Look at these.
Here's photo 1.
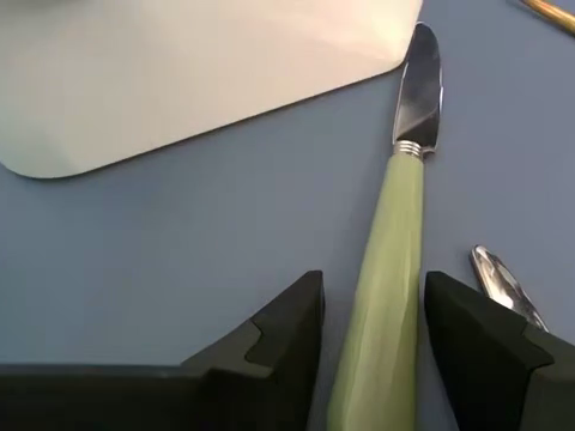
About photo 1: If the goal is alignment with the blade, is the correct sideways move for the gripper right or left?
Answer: right
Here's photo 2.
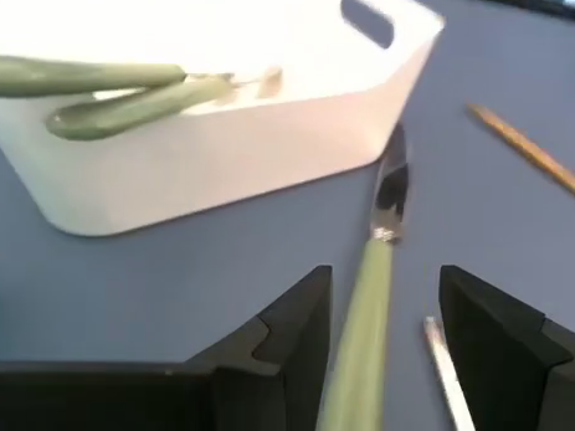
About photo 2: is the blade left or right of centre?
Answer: right
